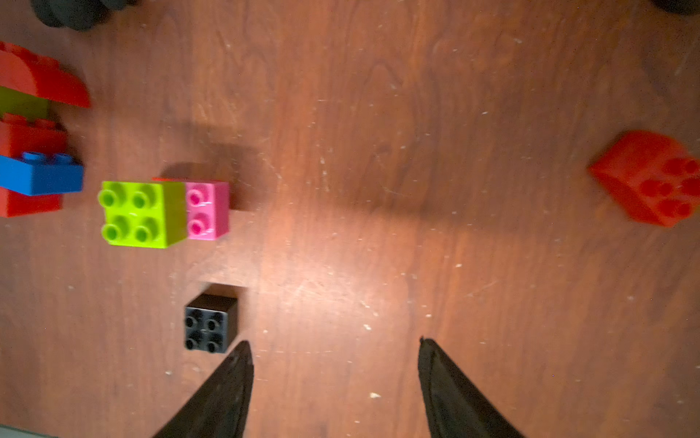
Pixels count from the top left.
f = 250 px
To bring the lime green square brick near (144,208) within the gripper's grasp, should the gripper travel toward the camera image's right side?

No

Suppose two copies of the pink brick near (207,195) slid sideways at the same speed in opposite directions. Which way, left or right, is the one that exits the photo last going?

Right

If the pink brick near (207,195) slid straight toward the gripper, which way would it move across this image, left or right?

Right

